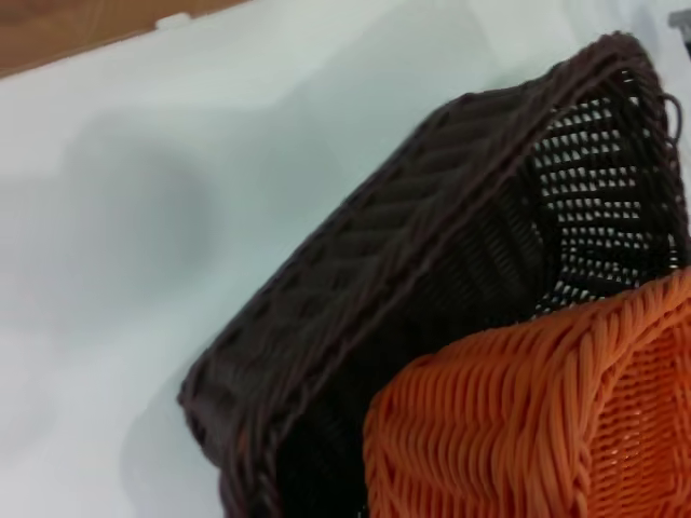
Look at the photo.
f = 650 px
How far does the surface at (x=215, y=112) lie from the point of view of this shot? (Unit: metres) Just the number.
0.29

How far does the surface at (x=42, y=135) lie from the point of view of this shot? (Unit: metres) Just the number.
0.25

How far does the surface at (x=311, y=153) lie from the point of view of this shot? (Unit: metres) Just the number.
0.33

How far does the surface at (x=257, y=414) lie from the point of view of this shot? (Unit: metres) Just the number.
0.22

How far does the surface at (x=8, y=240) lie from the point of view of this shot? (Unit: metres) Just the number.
0.25

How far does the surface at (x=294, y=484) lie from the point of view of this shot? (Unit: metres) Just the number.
0.34

